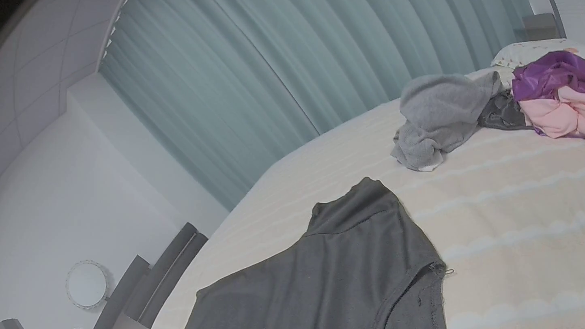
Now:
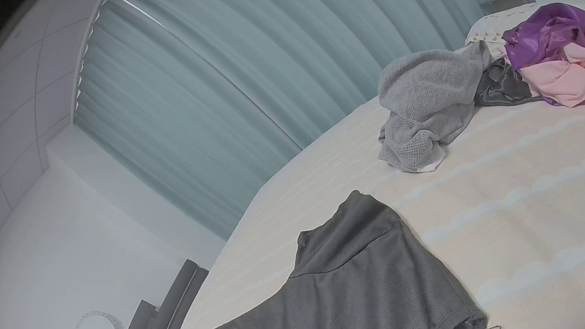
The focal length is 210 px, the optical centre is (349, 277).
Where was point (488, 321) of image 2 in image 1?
[447, 268]
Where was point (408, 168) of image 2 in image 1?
[411, 166]
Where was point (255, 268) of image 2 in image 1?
[266, 231]
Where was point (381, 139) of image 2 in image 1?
[395, 139]
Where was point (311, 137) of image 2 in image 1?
[331, 124]
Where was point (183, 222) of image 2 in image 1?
[190, 185]
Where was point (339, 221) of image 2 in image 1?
[350, 198]
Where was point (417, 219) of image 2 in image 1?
[411, 203]
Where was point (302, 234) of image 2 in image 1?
[317, 205]
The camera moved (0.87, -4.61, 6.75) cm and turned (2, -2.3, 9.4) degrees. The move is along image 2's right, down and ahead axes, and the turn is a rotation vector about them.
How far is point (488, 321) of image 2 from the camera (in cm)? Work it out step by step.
In image 1: (447, 268)
Lens distortion: too large to triangulate
Depth ≈ 12.3 cm
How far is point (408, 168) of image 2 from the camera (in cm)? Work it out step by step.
In image 1: (411, 166)
Lens distortion: too large to triangulate
Depth ≈ 25.7 cm
